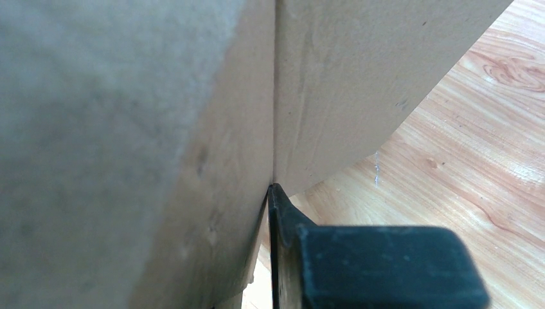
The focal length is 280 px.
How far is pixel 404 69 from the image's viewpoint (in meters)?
0.13

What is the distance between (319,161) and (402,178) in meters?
0.10

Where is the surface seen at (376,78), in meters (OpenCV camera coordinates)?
(0.048, -0.033, 0.123)

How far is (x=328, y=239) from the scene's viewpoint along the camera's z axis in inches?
1.32

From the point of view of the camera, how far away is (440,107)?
0.763ft

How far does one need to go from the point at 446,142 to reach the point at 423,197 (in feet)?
0.16

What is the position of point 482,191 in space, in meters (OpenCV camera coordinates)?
(0.163, 0.029, 0.209)

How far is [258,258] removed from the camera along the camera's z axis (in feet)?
0.76

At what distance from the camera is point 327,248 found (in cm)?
3.3

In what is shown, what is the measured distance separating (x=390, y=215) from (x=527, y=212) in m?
0.09

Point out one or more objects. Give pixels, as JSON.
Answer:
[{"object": "box", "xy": [193, 129]}]

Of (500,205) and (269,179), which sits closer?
(269,179)

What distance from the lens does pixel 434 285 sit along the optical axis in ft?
0.10

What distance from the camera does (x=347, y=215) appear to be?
0.741ft

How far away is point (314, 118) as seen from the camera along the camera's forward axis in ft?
0.38

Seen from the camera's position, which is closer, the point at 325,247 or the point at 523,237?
the point at 325,247

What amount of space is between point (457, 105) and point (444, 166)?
0.06 m

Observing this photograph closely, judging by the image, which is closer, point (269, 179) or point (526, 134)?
point (269, 179)
